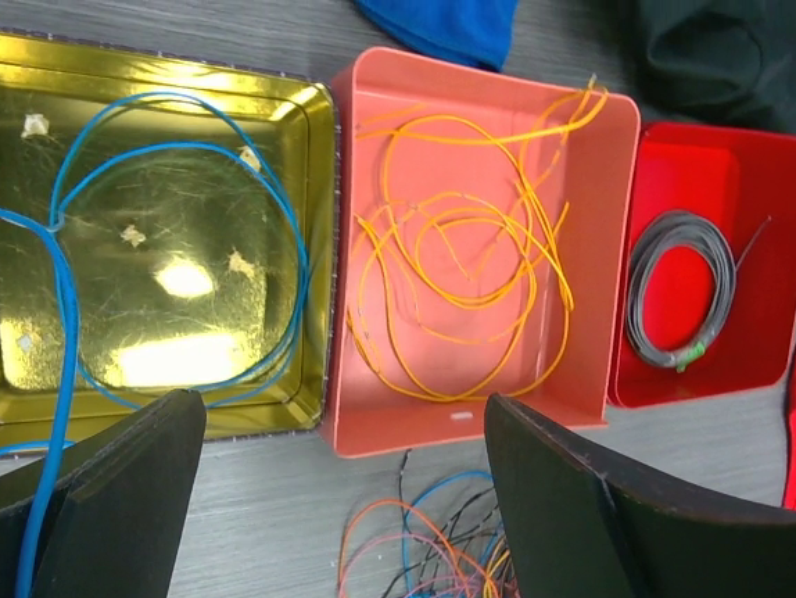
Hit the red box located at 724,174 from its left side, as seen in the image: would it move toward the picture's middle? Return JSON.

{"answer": "no"}

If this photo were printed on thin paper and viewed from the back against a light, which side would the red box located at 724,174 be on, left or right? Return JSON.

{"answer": "left"}

